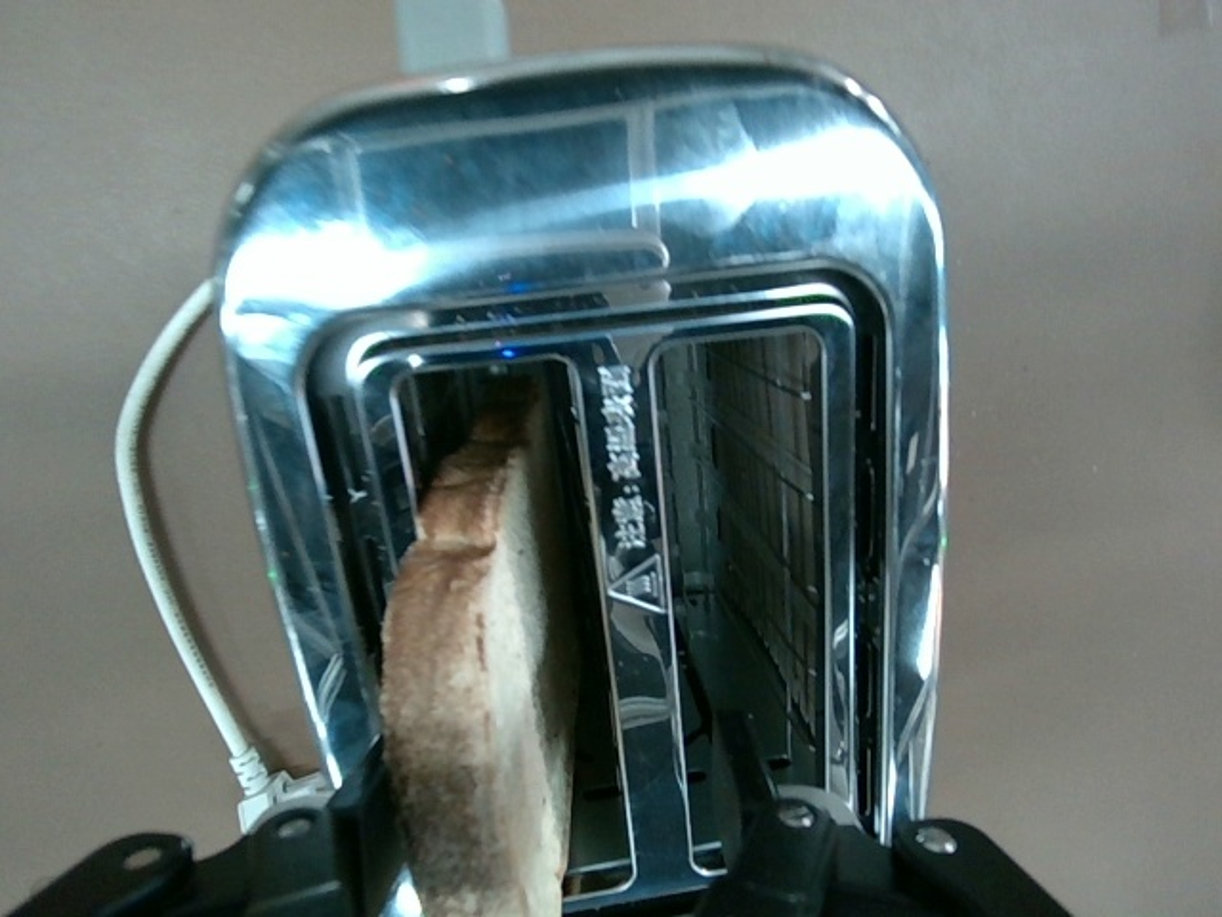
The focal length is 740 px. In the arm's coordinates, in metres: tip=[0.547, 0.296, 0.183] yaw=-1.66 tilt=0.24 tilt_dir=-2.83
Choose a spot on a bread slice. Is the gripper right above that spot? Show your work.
Bread slice: at (478, 631)
Spot straight below the gripper: (567, 692)
Error right in the image ≈ -0.014 m
Error up in the image ≈ 0.045 m
Image right, in the arm's axes = (cos(yaw), sin(yaw)) = (cos(-1.66), sin(-1.66)) = (-0.089, -0.996)
Image up, in the arm's axes = (-sin(yaw), cos(yaw)) = (0.996, -0.089)
Move = error right × image right + error up × image up = -0.014 × (-0.089, -0.996) + 0.045 × (0.996, -0.089) = (0.046, 0.010) m
New position = tip + move = (0.547, 0.296) + (0.046, 0.010) = (0.593, 0.306) m
Length of the move = √(0.046² + 0.010²) = 0.047 m
Lined up (within 0.02 m)? 0.047 ≥ 0.02, so no
